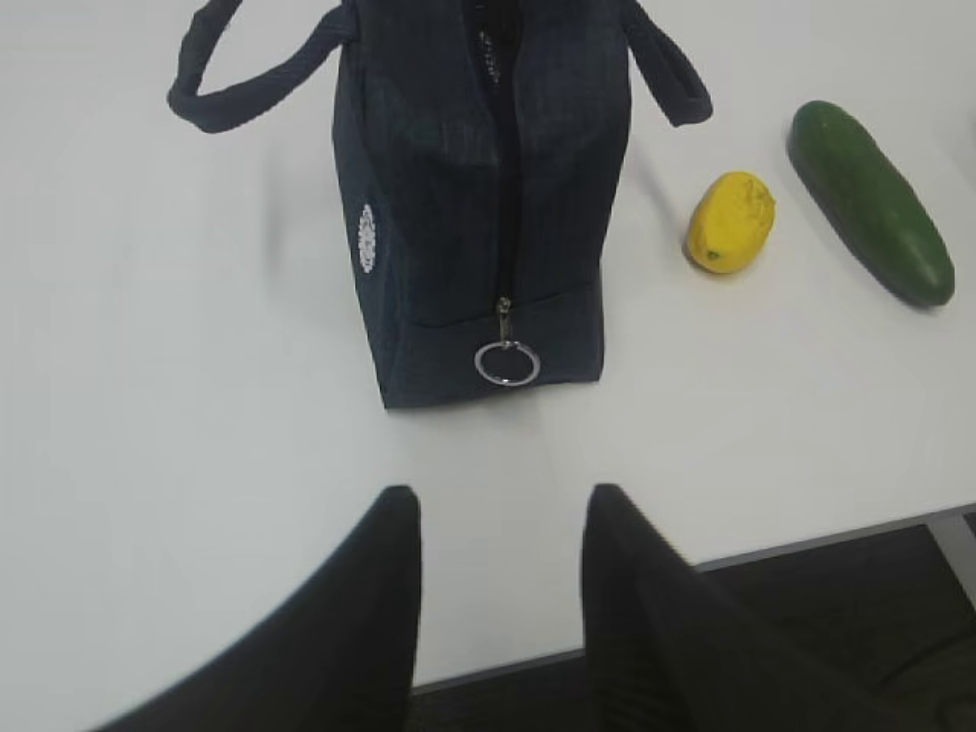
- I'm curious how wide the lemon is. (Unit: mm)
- Roughly 48 millimeters.
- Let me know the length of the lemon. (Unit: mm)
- Roughly 72 millimeters.
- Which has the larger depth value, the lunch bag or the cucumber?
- My answer is the cucumber.
